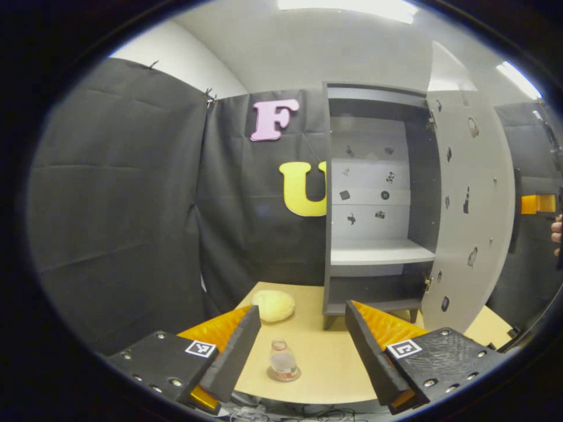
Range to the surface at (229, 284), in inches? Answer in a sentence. It's 45.3 inches away.
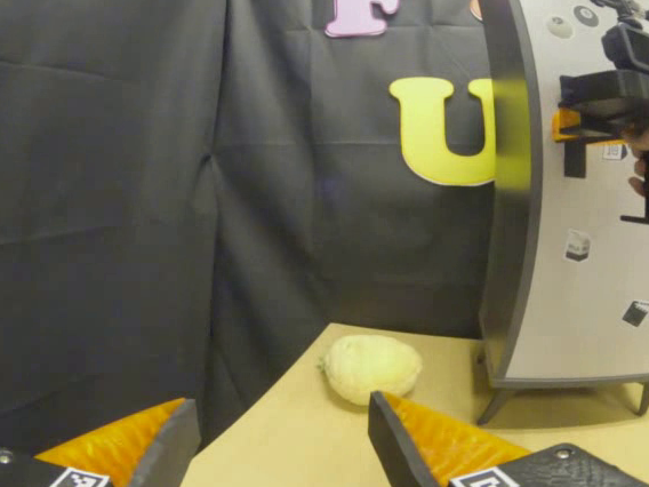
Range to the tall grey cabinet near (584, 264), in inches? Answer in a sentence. It's 19.0 inches away.
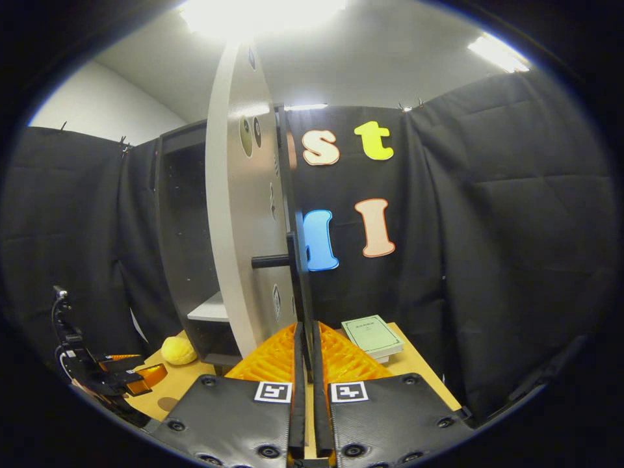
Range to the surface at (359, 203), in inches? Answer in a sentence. It's 23.2 inches away.
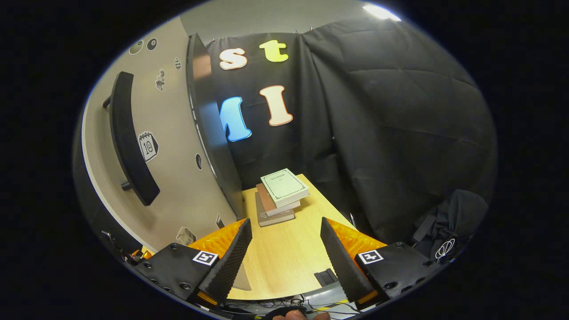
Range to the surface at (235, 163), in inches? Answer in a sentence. It's 26.3 inches away.
